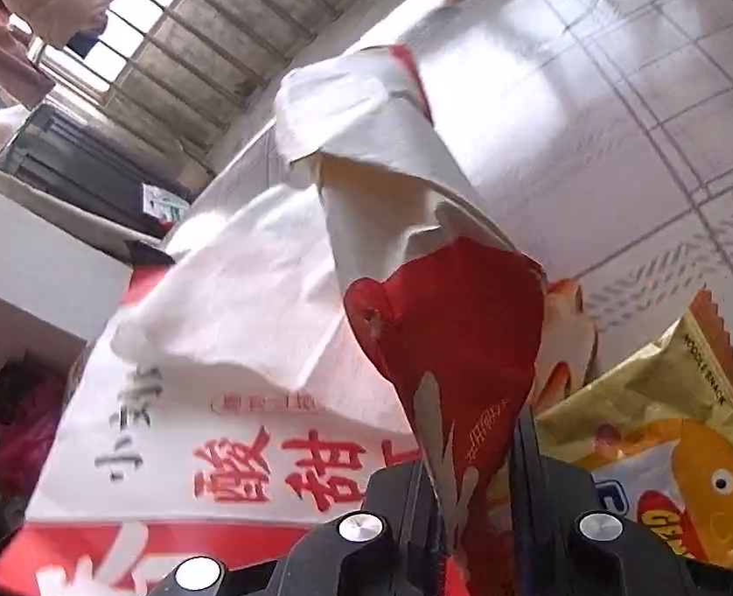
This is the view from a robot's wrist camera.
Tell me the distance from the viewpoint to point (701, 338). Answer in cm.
9.9 cm, roughly.

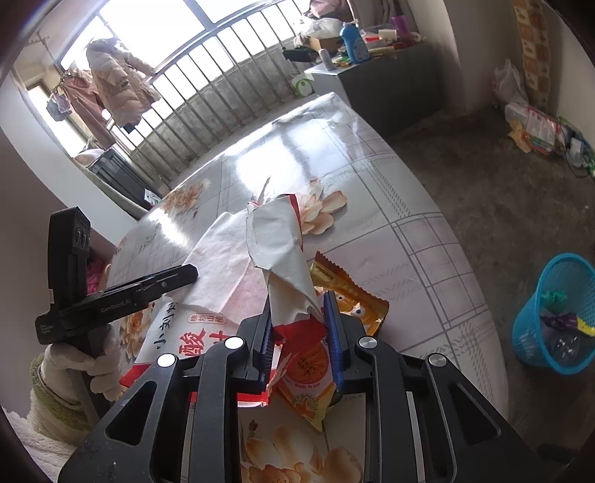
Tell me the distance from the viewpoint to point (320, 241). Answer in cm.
20.9 cm, roughly.

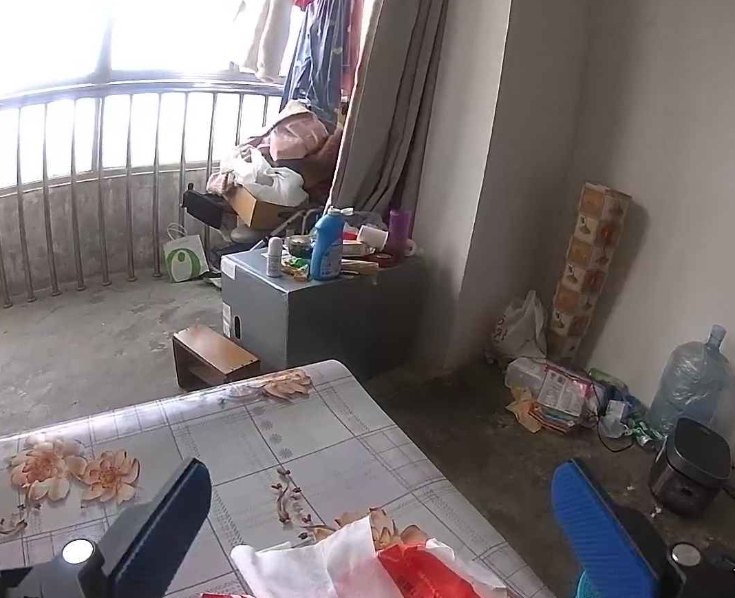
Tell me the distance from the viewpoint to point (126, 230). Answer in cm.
199.6 cm, roughly.

